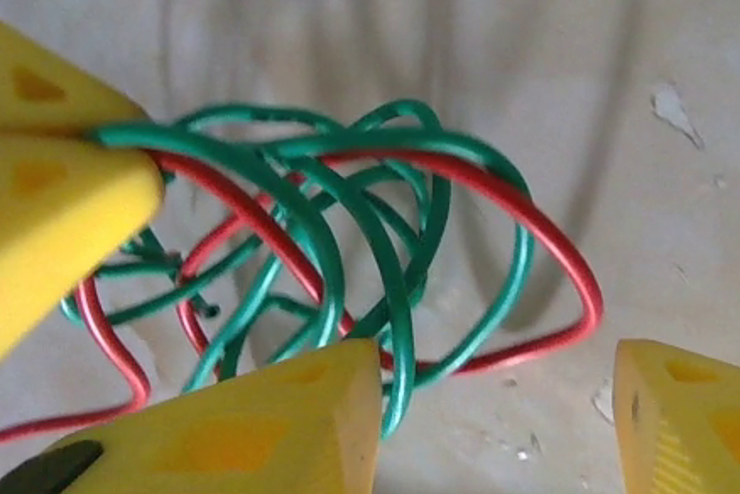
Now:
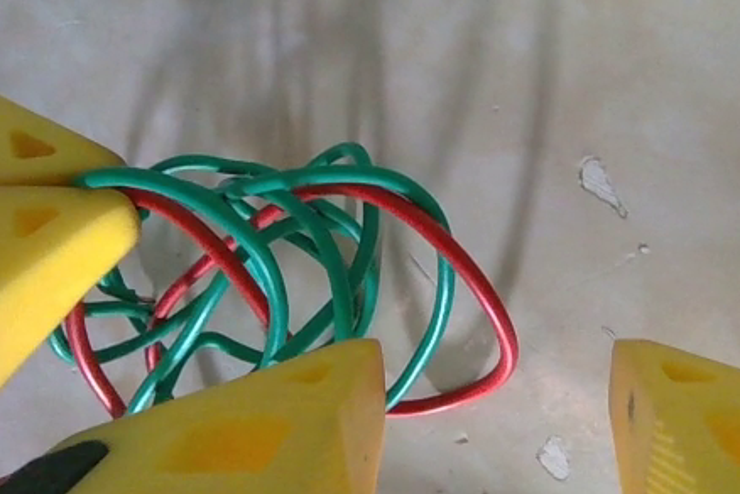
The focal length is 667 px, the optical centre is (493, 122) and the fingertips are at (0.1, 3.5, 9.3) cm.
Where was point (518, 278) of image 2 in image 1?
[590, 217]
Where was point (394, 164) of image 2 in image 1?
[450, 96]
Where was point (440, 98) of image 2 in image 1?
[499, 20]
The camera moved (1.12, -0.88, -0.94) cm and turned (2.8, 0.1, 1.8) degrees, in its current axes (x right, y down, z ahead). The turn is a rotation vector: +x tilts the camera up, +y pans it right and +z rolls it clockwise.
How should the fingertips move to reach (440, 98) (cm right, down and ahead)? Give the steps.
Same point in image 1: (499, 20)
Lens distortion: small
Corrected for the turn = (499, 20) rotated by (-2.8, -0.1, -1.8) degrees = (495, 53)
Parallax in x = 495 - 440 = 55 px
Pixels from centre = 495 - 493 = 2 px
Depth = (focal length × move right - pixels from centre × move ahead) / parallax = (667 × 1.12 - 2 × (-0.94)) / 55 = (747.04 - (-1.88)) / 55 = 748.92 / 55 = 13.6 cm
Right of the camera = (x - centre x) × depth / focal length = (440 - 493) × 13.6 / 667 = -1.1 cm
Down from the camera = (y - centre y) × depth / focal length = (98 - 122) × 13.6 / 667 = -0.5 cm
Offset = (right, down, depth) - fingertips = (-1.1, -0.5, 13.6) - (0.1, 3.5, 9.3) = (-1.2, -4.0, 4.3) cm
Between the fingers? no
